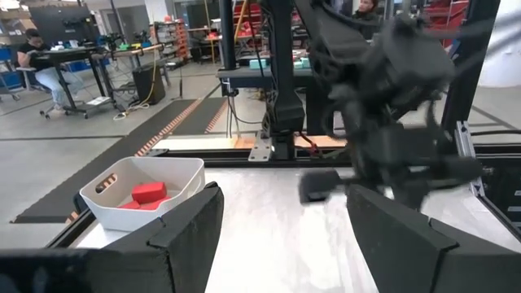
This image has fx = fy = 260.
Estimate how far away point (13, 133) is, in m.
3.710
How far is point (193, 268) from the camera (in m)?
0.074
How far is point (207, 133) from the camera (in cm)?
315.0
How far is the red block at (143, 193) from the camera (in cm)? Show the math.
Real size ~ 6.6 cm
Endpoints: (132, 196), (165, 189)
Size in pixels = sqrt((165 - 132)**2 + (196 - 189)**2) = 34 px
Distance from the camera = focal length * real size / size in pixels = 260 * 6.6 / 34 = 50.5 cm
